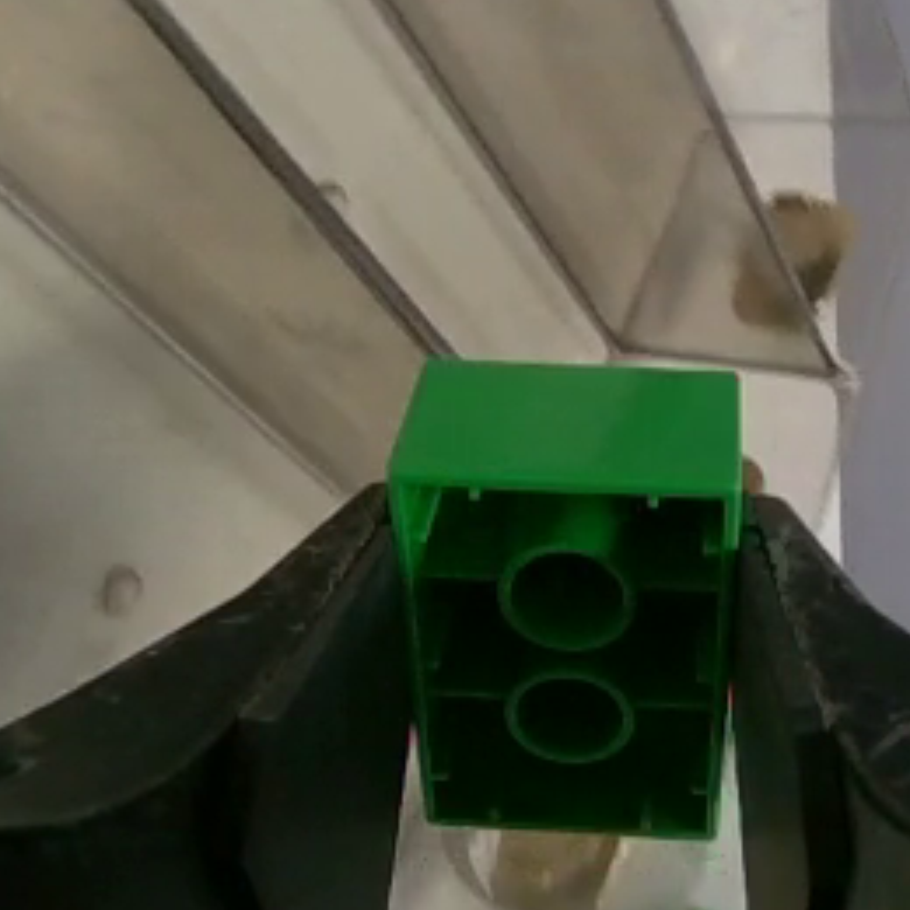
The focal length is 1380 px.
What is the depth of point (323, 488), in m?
0.265
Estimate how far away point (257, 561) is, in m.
0.251
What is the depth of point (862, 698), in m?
0.087
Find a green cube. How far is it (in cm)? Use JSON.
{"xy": [568, 495], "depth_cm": 12.9}
